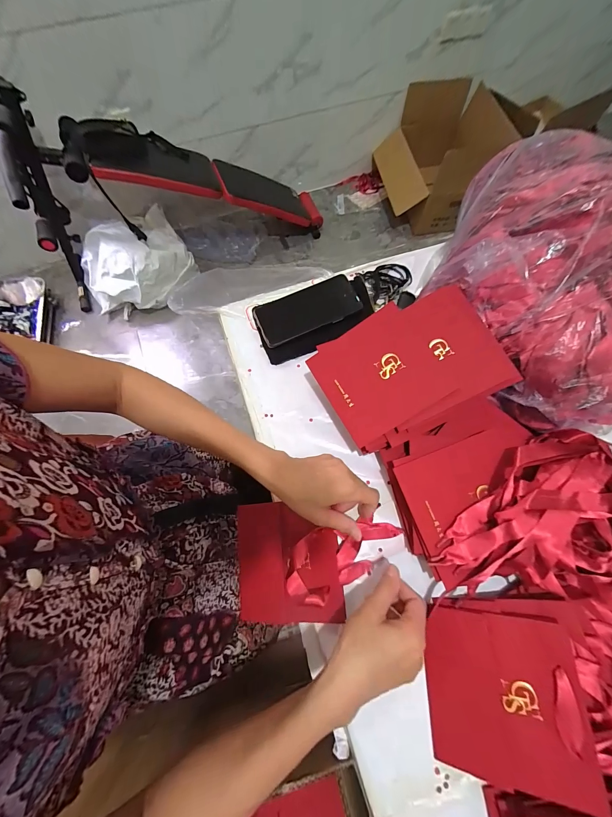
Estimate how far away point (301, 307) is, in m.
0.47
